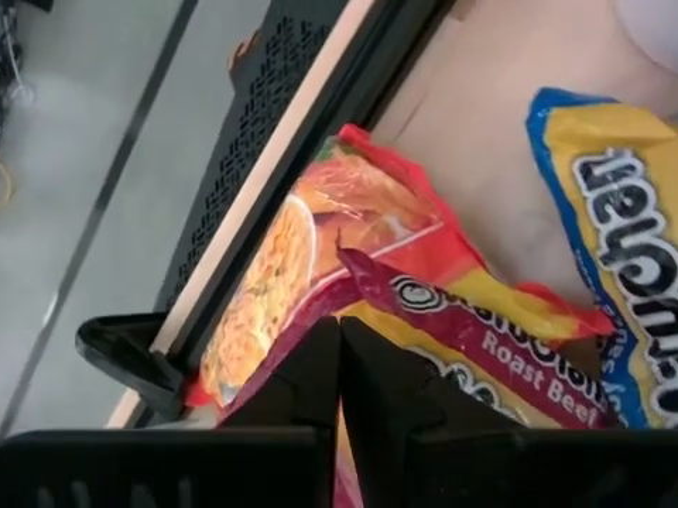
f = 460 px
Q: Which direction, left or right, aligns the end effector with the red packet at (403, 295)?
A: Right.
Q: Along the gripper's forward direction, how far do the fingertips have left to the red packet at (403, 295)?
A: I'd say 3.1 centimeters.
